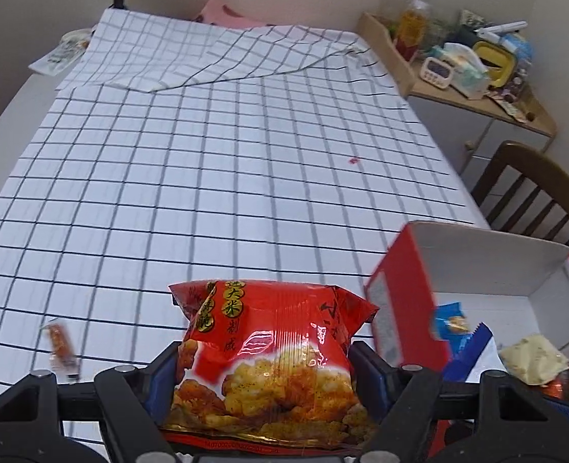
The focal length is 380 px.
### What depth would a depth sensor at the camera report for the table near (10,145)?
44.5 cm

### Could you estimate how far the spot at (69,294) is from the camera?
33.0 cm

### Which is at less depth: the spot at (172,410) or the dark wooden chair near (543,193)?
the spot at (172,410)

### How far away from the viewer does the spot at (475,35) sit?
89.3 cm

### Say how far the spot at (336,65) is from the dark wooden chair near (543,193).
63.8 cm

